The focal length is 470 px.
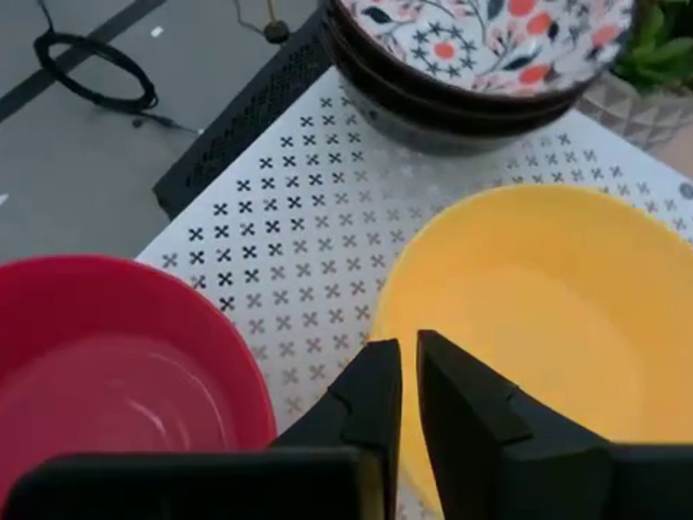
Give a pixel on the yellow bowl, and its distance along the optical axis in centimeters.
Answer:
[572, 318], 17.1 centimeters

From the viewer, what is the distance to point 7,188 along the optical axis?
1.211m

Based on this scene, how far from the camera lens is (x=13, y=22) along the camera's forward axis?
1396 mm

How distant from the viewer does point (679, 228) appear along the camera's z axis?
234 mm

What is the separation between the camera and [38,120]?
50.70 inches

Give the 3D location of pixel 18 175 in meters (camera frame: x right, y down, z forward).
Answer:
(-0.851, -0.219, 1.226)

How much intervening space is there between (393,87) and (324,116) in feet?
0.255

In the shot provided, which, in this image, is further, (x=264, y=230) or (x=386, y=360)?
(x=264, y=230)

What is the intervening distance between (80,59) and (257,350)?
1.515 m

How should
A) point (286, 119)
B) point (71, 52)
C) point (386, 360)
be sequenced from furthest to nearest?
point (71, 52) → point (286, 119) → point (386, 360)

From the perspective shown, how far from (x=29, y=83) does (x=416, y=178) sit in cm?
150.3

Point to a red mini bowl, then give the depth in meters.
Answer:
(68, 360), 0.167 meters

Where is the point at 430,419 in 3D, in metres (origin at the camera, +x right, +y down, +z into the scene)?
(0.017, 0.031, 0.091)

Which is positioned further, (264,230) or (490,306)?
(264,230)

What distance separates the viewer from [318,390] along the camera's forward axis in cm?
18.9

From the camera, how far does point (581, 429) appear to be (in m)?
0.061

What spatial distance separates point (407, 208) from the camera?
0.224 meters

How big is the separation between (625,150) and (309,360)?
20.4 cm

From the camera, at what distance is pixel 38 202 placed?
1.203m
